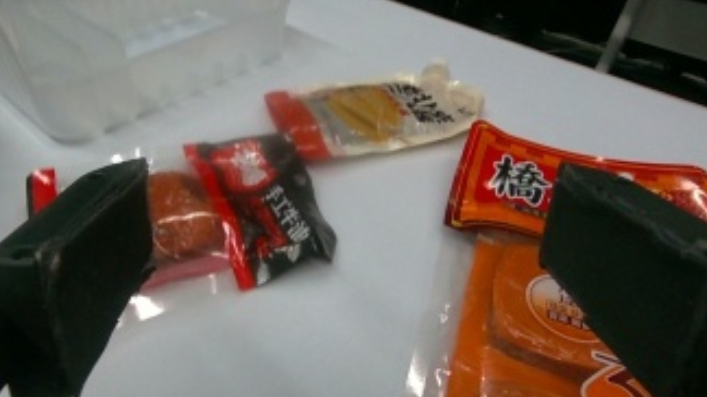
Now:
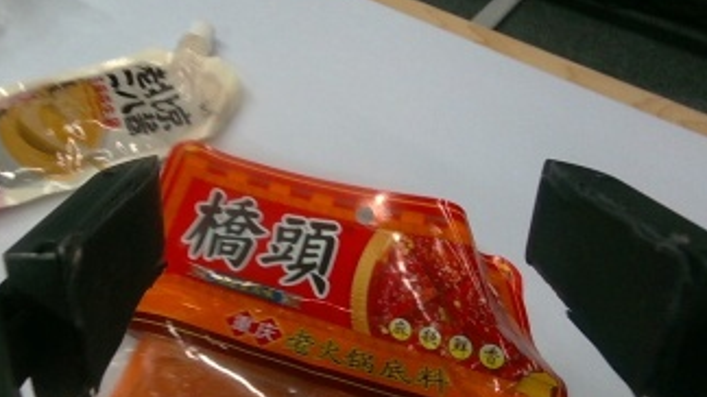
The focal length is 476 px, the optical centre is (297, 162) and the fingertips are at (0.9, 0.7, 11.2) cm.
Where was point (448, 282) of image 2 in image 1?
out of view
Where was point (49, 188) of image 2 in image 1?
[370, 148]
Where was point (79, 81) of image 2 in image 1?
[366, 86]
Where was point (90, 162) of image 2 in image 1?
[395, 135]
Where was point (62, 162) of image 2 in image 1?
[379, 132]
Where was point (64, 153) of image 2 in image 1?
[380, 126]
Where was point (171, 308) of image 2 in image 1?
[505, 218]
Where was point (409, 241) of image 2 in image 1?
[668, 195]
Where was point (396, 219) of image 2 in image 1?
[652, 180]
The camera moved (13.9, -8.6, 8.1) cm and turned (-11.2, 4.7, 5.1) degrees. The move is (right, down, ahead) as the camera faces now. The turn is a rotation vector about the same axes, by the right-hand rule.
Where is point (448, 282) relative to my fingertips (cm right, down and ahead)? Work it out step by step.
Match in image 1: out of view, so can't triangulate
Estimated depth ≈ 18.8 cm
Right of the camera = (x - centre x) × depth / focal length = (448 - 297) × 18.8 / 476 = 6.0 cm
Down from the camera = (y - centre y) × depth / focal length = (282 - 162) × 18.8 / 476 = 4.7 cm
From the fingertips = (right, down, depth) - fingertips = (6.0, 4.7, 18.8) - (0.9, 0.7, 11.2) = (5.1, 4.0, 7.6) cm
Would closing now pinch that exact spot? no
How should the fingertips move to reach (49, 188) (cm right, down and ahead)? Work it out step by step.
Match in image 1: (370, 148)
Lens distortion: small
With the camera's turn undone = (370, 148) rotated by (11.2, -4.7, -5.1) degrees = (326, 49)
Disparity in x = 326 - 49 = 277 px
Pixels from centre = 326 - 297 = 29 px
Depth = (focal length × move right - pixels from centre × move ahead) / disparity = (476 × 13.9 - 29 × 8.1) / 277 = (6616.4 - 234.9) / 277 = 6381.5 / 277 = 23.0 cm
Right of the camera = (x - centre x) × depth / focal length = (49 - 297) × 23.0 / 476 = -12.0 cm
Down from the camera = (y - centre y) × depth / focal length = (188 - 162) × 23.0 / 476 = 1.3 cm
From the fingertips = (right, down, depth) - fingertips = (-12.0, 1.3, 23.0) - (0.9, 0.7, 11.2) = (-12.9, 0.6, 11.8) cm
Would closing now pinch that exact spot? no
